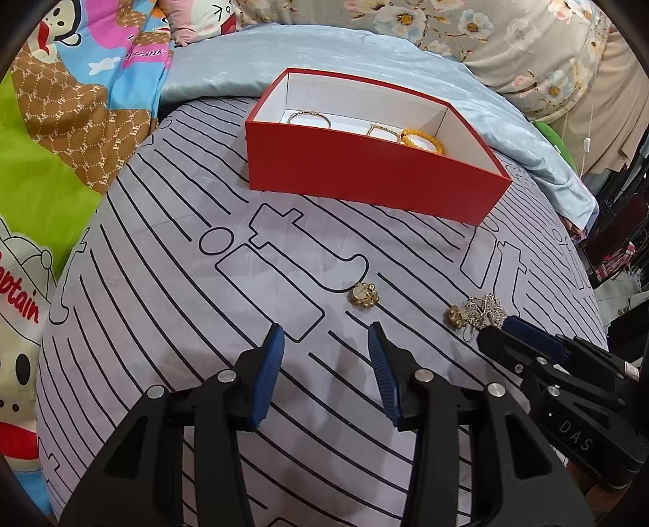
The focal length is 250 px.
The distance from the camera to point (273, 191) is 0.202 metres.
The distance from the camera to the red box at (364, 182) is 0.190 metres.
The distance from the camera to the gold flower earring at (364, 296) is 0.161 metres.
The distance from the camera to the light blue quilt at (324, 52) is 0.429 metres.
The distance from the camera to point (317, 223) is 0.191 metres.
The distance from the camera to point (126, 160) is 0.247 metres.
